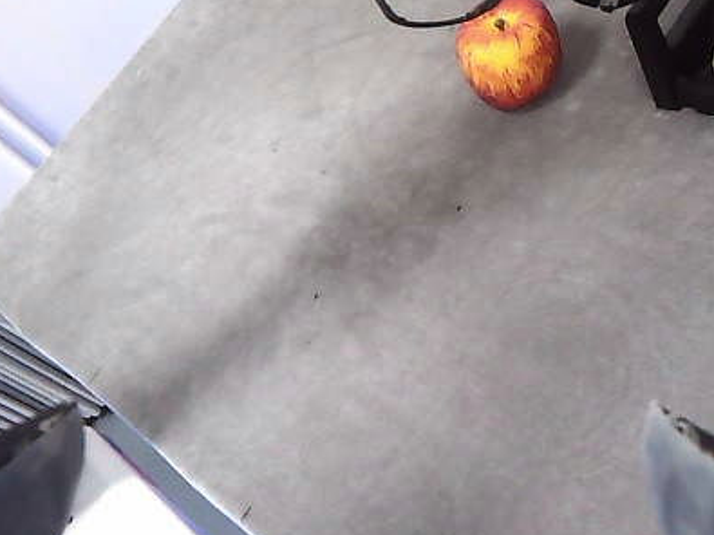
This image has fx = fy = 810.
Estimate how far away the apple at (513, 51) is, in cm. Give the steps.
Actual size ~ 6.8 cm
Endpoints: (468, 82), (555, 23)
Size in the image = sqrt((555 - 468)**2 + (82 - 23)**2) = 105 px
Distance = focal length * actual size / size in the image = 810 * 6.8 / 105 = 52.5 cm
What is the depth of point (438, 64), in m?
0.656
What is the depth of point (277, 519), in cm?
50.0
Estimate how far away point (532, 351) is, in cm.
47.1
